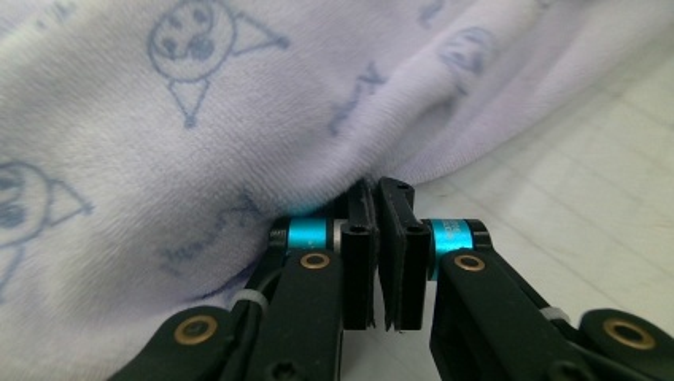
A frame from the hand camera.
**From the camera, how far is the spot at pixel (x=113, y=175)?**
It's 8.4 centimeters away.

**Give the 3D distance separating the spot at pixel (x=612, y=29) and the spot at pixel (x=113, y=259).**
The distance is about 20.1 centimeters.

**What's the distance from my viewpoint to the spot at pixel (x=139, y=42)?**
The camera is 8.8 centimeters from the spot at pixel (x=139, y=42).

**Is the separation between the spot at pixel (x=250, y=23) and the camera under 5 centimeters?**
no

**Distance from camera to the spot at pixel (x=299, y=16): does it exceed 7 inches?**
no

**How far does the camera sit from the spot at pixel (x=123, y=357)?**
Estimated at 8.3 centimeters.

